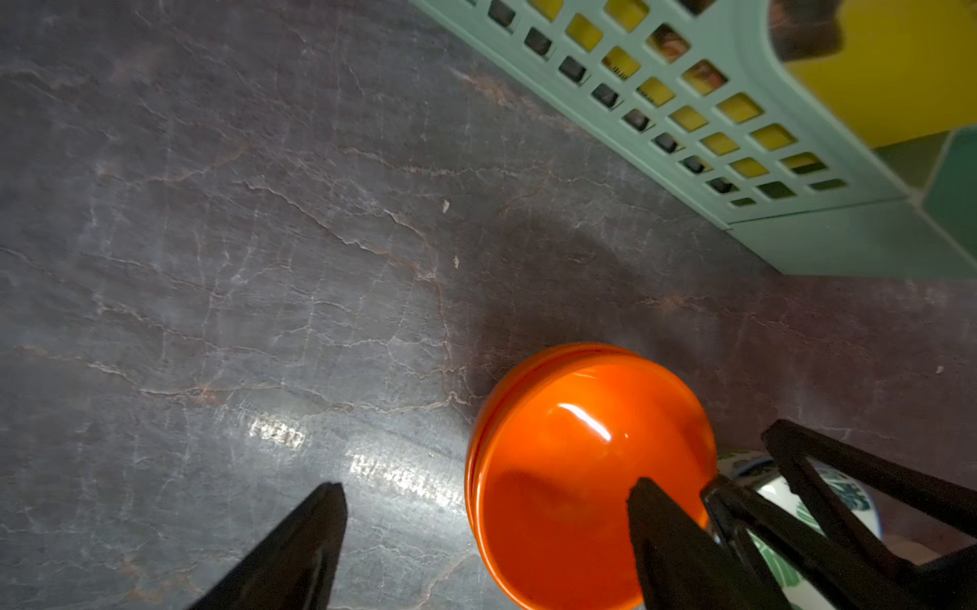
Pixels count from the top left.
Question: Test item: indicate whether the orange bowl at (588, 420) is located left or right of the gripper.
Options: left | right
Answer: right

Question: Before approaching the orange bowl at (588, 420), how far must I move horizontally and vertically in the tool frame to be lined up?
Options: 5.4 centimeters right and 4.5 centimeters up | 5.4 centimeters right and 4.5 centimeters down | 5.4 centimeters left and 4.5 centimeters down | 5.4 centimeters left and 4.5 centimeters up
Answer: 5.4 centimeters right and 4.5 centimeters down

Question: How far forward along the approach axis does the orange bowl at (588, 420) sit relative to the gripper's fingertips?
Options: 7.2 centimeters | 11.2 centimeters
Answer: 7.2 centimeters

